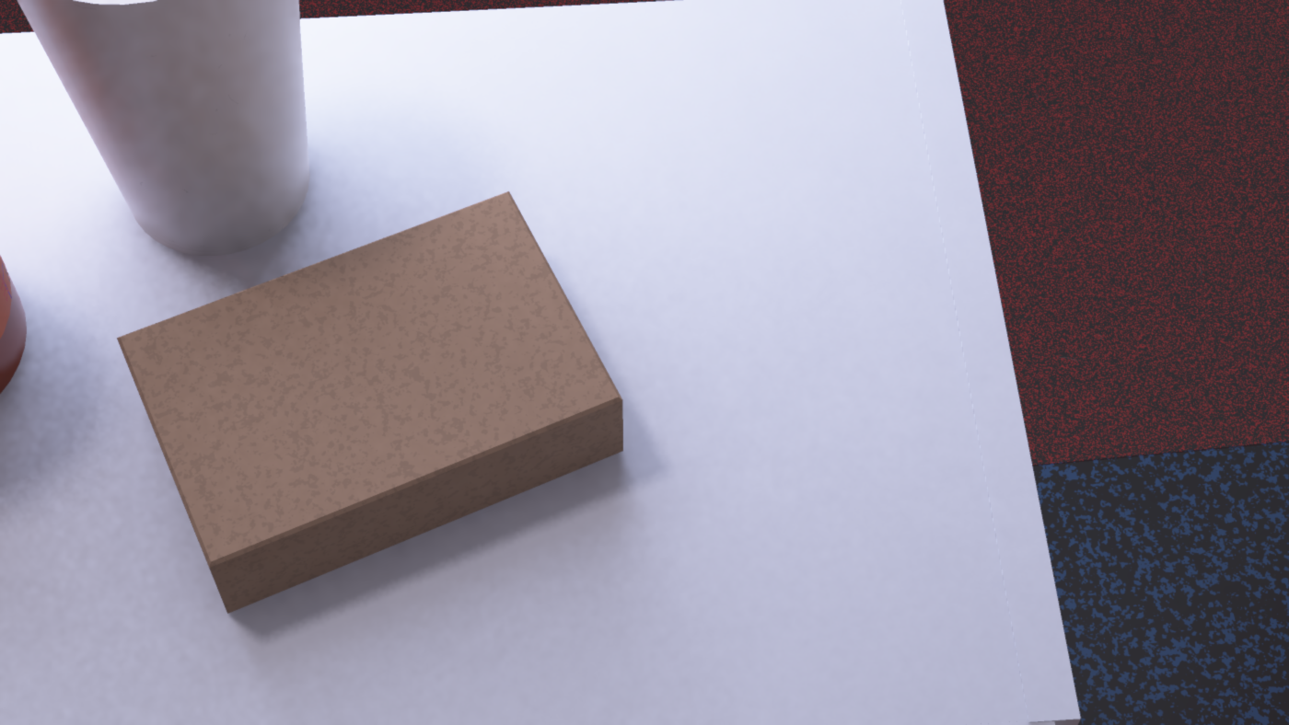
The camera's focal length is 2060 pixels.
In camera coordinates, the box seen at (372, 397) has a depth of 47.3cm.
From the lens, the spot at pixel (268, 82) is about 47.5cm away.
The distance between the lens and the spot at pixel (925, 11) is 56.8cm.
